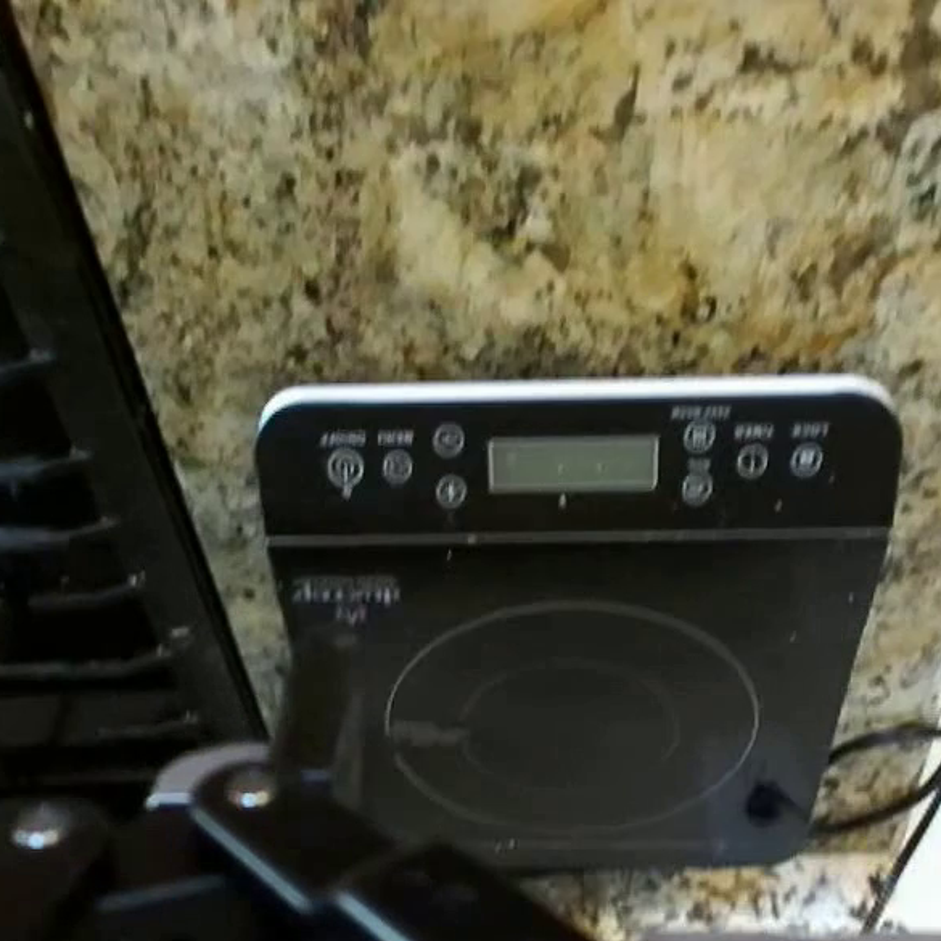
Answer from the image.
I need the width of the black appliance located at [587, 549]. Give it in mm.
284 mm

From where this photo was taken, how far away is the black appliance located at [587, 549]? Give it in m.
0.553 m

